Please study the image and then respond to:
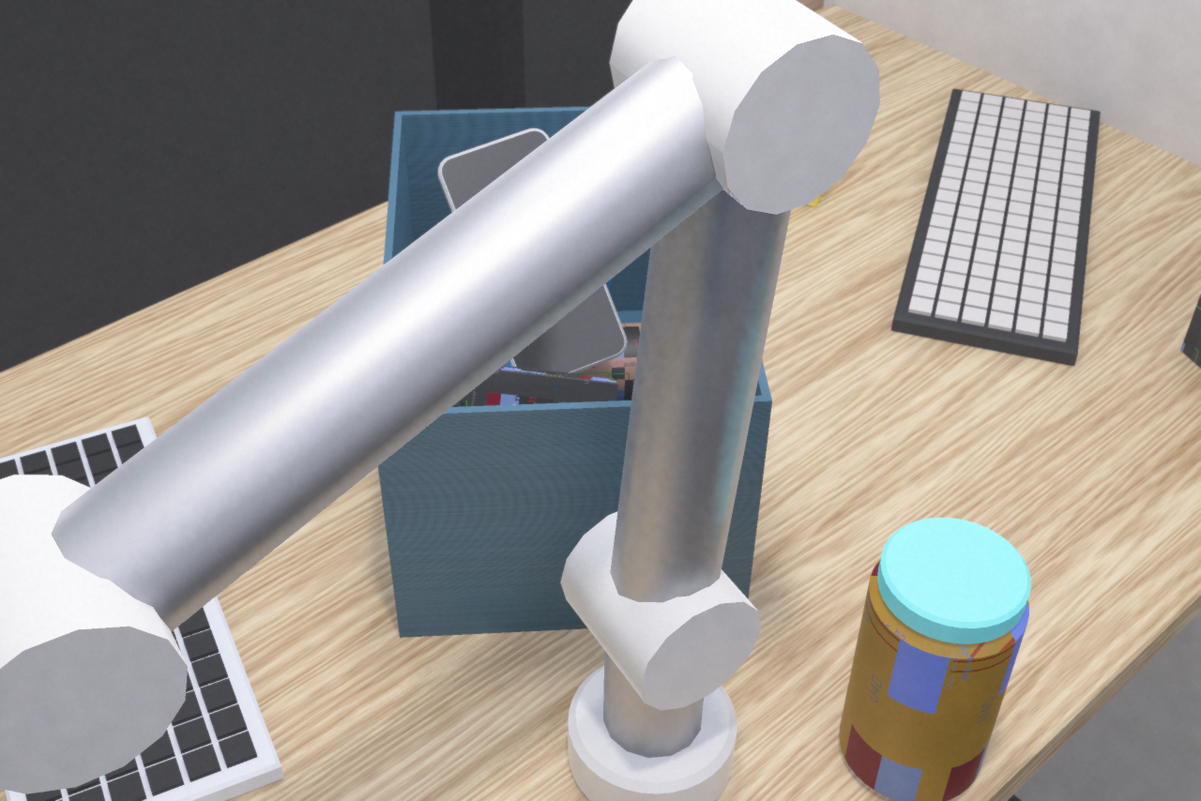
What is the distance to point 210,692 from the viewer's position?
0.757 metres

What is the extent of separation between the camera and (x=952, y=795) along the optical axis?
724 millimetres

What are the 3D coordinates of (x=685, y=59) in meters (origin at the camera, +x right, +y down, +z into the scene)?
(0.029, -0.116, 0.478)

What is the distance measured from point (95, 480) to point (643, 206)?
0.538 metres

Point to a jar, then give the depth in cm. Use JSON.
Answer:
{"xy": [934, 658], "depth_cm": 64.9}

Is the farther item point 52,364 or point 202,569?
point 52,364

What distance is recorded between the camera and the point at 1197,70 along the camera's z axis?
1170 mm

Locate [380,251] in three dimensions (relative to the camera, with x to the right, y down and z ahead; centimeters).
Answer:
(-17.1, -11.6, 109.7)

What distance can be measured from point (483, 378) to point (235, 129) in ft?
8.834

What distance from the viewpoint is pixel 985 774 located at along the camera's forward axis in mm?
744

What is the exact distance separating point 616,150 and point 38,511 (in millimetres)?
215

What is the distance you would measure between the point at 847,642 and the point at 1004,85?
0.698 metres

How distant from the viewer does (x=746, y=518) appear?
764 mm

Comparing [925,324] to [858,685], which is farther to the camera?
[925,324]

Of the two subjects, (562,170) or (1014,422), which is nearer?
(562,170)

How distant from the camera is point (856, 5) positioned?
4.633ft

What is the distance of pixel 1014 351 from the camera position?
1.005 meters

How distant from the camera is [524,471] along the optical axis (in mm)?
729
